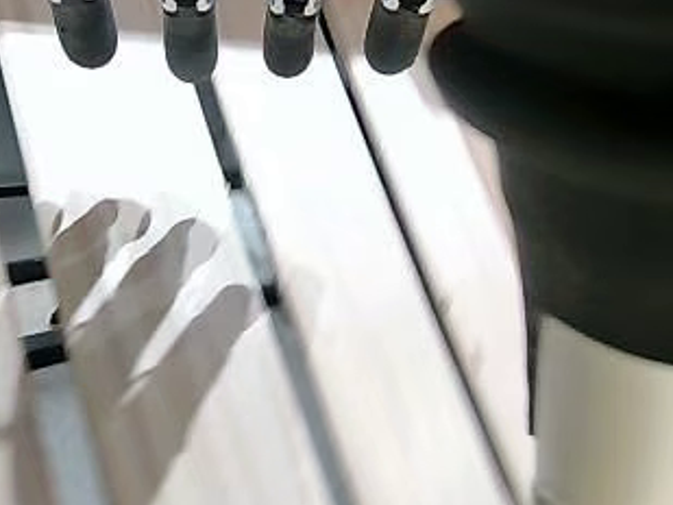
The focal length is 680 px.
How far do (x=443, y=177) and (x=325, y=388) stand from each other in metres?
0.102

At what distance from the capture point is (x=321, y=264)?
0.681ft

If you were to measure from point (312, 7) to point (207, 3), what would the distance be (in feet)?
0.082

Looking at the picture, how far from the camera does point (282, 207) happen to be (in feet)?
0.670

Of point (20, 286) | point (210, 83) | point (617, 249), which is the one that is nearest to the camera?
point (617, 249)

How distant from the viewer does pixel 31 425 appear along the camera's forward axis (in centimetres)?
13.6

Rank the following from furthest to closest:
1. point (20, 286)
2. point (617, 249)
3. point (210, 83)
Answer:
point (210, 83)
point (20, 286)
point (617, 249)

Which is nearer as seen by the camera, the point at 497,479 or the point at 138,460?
the point at 138,460

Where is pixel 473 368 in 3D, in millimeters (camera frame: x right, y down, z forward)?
(45, 38, 238)

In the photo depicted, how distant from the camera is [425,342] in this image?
22.8 centimetres

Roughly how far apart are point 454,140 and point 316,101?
0.068 m

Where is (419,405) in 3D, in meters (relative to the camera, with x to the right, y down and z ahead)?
(0.024, 0.047, 0.217)

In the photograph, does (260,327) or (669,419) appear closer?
(669,419)

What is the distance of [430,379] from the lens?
0.223 metres

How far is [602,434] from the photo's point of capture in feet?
0.225

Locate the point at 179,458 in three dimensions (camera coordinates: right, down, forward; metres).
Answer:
(-0.037, 0.048, 0.157)

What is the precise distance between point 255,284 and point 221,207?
0.078 ft

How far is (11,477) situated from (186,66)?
0.100m

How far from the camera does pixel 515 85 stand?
59 mm

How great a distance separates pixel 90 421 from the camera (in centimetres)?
14.5

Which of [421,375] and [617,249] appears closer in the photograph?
[617,249]

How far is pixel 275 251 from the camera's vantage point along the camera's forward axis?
0.647 feet

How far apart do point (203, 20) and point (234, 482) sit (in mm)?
110
